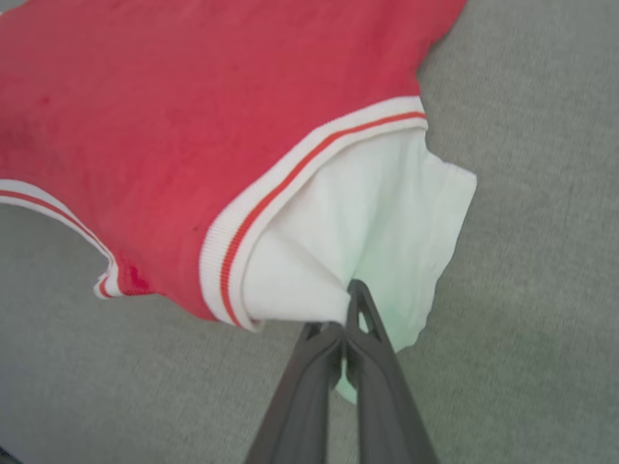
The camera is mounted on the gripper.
depth reading for the spot at pixel x=316, y=83 - 19.1 centimetres
sensor-to-spot at pixel x=457, y=412 distance - 15.8 centimetres
lens-to-spot at pixel x=519, y=341 distance - 16.0 centimetres
more distant of the spot at pixel x=227, y=24 / the spot at pixel x=473, y=175 - the spot at pixel x=227, y=24
Distance (the spot at pixel x=457, y=412, the spot at pixel x=283, y=91) - 19.2 centimetres
